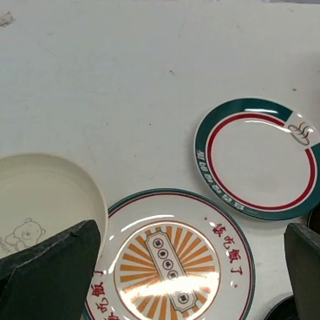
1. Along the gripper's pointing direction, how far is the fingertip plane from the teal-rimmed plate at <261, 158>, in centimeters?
26.9 centimeters
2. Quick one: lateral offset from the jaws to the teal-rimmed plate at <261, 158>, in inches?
right: 3.5 inches
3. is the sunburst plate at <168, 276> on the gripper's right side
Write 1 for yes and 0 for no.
0
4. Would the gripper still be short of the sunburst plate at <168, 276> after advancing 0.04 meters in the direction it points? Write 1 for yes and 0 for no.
1
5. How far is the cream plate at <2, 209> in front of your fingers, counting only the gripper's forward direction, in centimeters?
14.9 centimeters
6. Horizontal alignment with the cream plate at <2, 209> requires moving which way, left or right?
left
